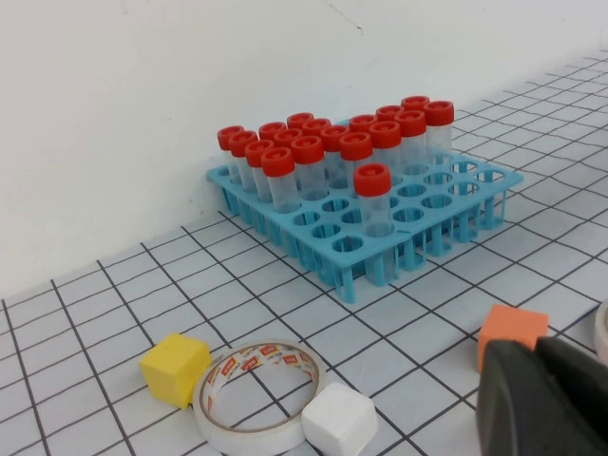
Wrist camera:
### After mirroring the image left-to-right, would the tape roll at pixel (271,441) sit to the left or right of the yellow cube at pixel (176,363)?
left

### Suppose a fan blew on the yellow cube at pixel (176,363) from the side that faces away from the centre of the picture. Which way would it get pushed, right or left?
right

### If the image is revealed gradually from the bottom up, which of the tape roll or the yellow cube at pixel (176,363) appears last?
the yellow cube

